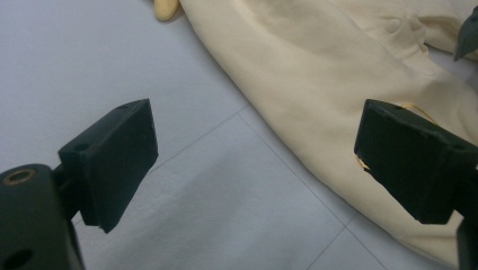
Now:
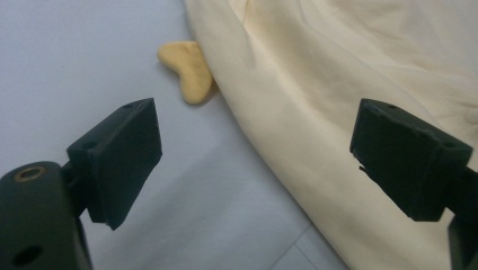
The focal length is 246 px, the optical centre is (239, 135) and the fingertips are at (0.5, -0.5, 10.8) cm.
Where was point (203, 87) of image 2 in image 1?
[170, 6]
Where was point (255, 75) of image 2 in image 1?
out of view
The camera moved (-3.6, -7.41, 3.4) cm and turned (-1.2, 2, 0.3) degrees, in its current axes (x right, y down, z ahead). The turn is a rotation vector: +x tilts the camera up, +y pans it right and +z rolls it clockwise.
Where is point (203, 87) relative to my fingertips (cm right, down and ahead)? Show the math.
Same point in image 1: (170, 6)
Lens distortion: small
With the camera's turn undone = (170, 6) rotated by (1.2, -2, -0.3) degrees = (159, -2)
Parallax in y = -2 − 87 = -89 px
Pixels from centre = -2 − 135 = -137 px
Depth = (focal length × move down − pixels from centre × move ahead) / parallax = (246 × (-7.41) − (-137) × 3.4) / (-89) = (-1822.86 − (-465.8)) / (-89) = -1357.06 / (-89) = 15.2 cm
Right of the camera = (x − centre x) × depth / focal length = (203 − 239) × 15.2 / 246 = -2.2 cm
Down from the camera = (y − centre y) × depth / focal length = (87 − 135) × 15.2 / 246 = -3.0 cm
From the fingertips = (right, down, depth) − fingertips = (-2.2, -3.0, 15.2) − (0.5, -0.5, 10.8) = (-2.7, -2.5, 4.4) cm
Between the fingers? no
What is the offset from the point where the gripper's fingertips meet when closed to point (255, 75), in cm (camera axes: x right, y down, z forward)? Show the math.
Same point in image 1: out of view, so can't triangulate
Estimated depth ≈ 15.1 cm
Right of the camera = (x − centre x) × depth / focal length = (255 − 239) × 15.1 / 246 = 1.0 cm
Down from the camera = (y − centre y) × depth / focal length = (75 − 135) × 15.1 / 246 = -3.7 cm
From the fingertips = (right, down, depth) − fingertips = (1.0, -3.7, 15.1) − (0.5, -0.5, 10.8) = (0.5, -3.2, 4.3) cm
Between the fingers? no
